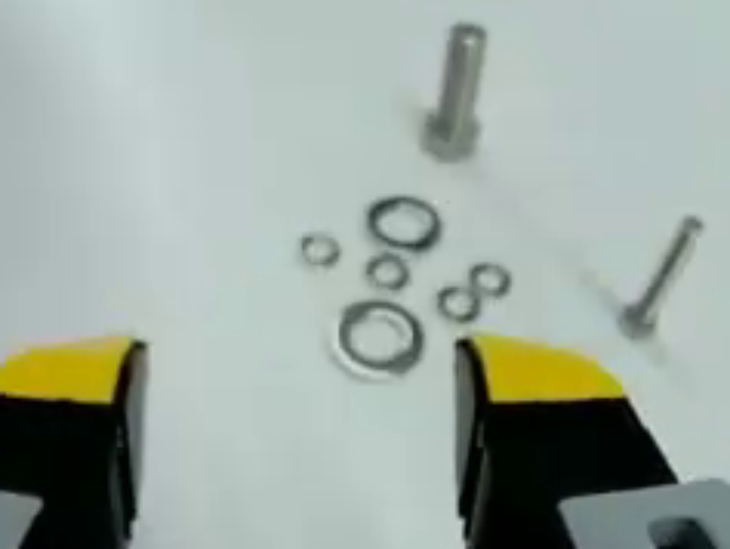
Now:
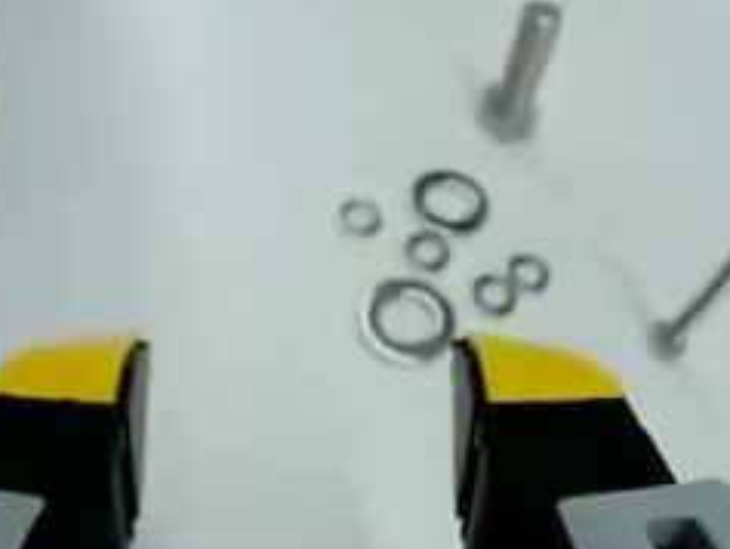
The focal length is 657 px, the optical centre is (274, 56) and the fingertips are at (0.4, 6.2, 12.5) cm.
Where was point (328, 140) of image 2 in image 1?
[280, 178]
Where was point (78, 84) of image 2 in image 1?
[35, 154]
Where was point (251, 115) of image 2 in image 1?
[203, 165]
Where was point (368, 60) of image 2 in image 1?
[309, 102]
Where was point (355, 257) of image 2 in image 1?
[319, 285]
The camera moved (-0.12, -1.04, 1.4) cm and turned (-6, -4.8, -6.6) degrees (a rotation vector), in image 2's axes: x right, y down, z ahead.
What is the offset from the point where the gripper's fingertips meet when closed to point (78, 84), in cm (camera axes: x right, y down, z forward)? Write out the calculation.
In image 1: (35, 154)
Lens distortion: too large to triangulate
Depth by eye ≈ 31.7 cm
Right of the camera ≈ -9.8 cm
Down from the camera ≈ 1.4 cm
From the fingertips = (right, down, depth) - fingertips = (-9.8, 1.4, 31.7) - (0.4, 6.2, 12.5) = (-10.2, -4.8, 19.2) cm
If I closed now, would that point be between the fingertips? no
